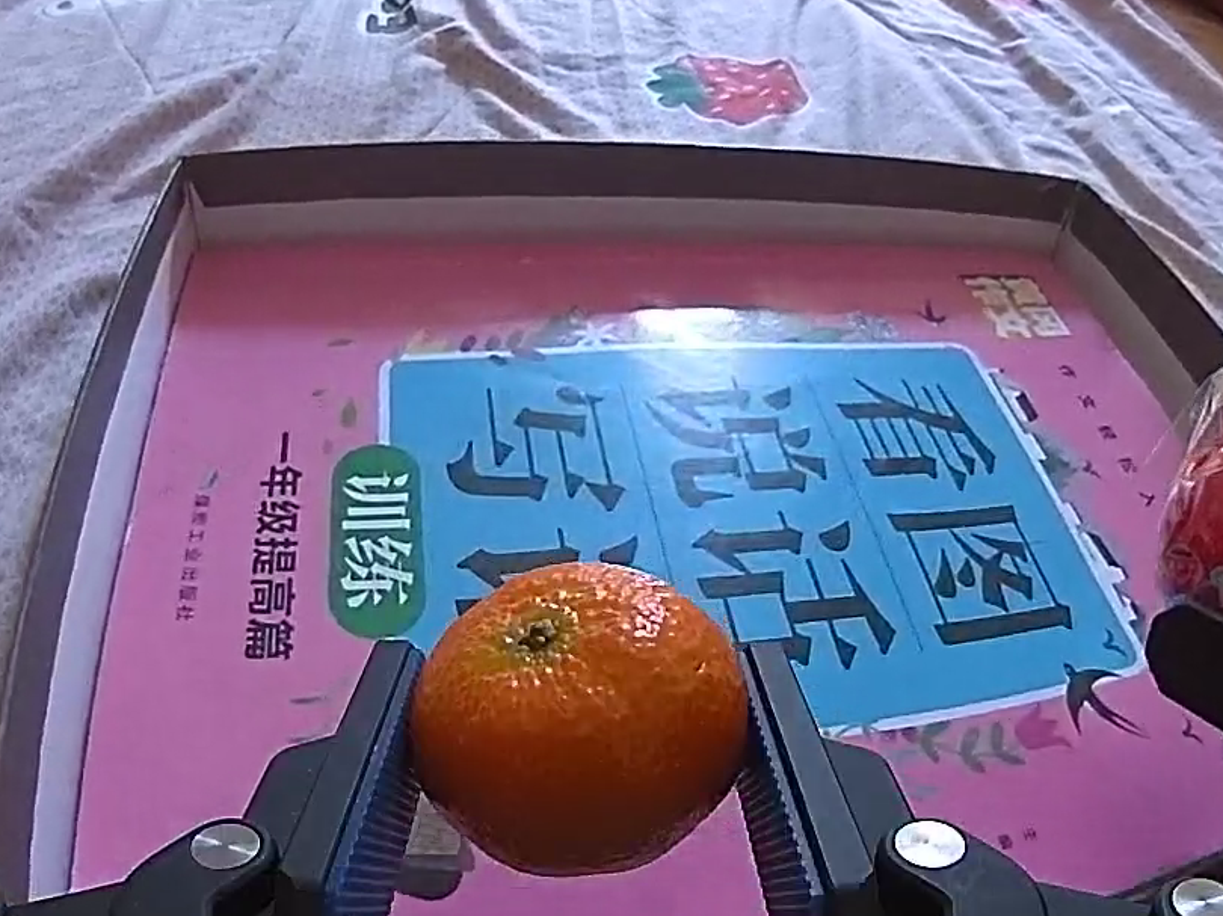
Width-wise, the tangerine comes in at 38 millimeters.
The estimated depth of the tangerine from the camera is 96 millimeters.
